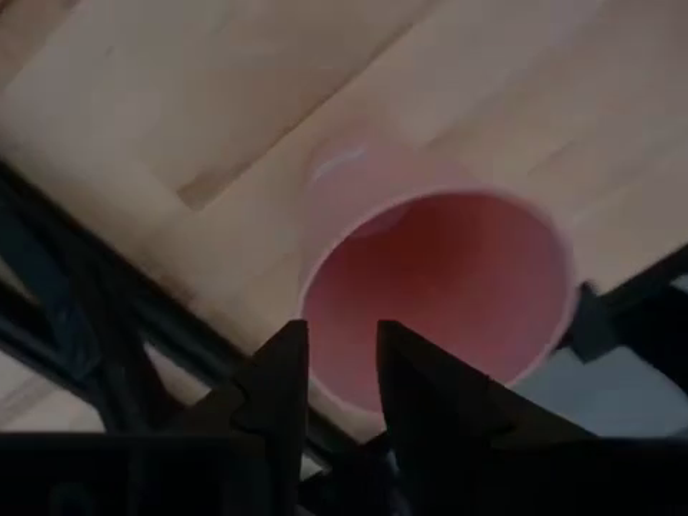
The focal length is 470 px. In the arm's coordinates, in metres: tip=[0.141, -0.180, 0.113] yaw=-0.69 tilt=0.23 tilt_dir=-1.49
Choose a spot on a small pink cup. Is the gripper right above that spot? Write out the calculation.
Small pink cup: at (442, 303)
Where the gripper would land: (279, 168)
Offset right in the picture ≈ 0.053 m
Offset up in the picture ≈ -0.031 m
Picture right, in the arm's axes = (cos(yaw), sin(yaw)) = (cos(-0.69), sin(-0.69)) = (0.771, -0.637)
Picture up, in the arm's axes = (-sin(yaw), cos(yaw)) = (0.637, 0.771)
Move = offset right × picture right + offset up × picture up = 0.053 × (0.771, -0.637) + (-0.031) × (0.637, 0.771) = (0.021, -0.058) m
New position = tip + move = (0.141, -0.180) + (0.021, -0.058) = (0.162, -0.238) m
Distance to move = √(0.021² + (-0.058)²) = 0.062 m
Lined up (within 0.02 m)? 0.062 ≥ 0.02, so no
